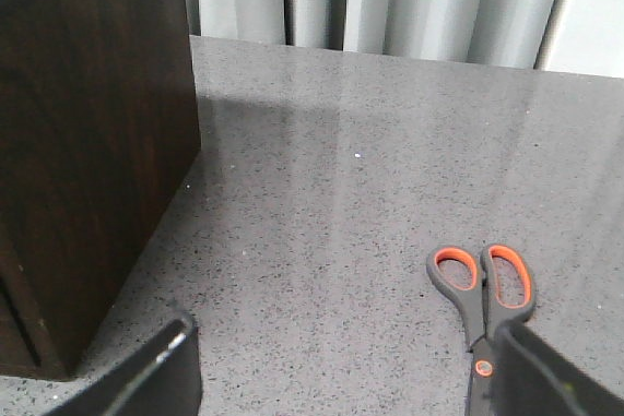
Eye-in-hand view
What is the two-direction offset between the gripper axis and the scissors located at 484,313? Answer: 9.2 cm to the right; 12.4 cm down.
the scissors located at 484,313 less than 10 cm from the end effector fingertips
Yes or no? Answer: No.
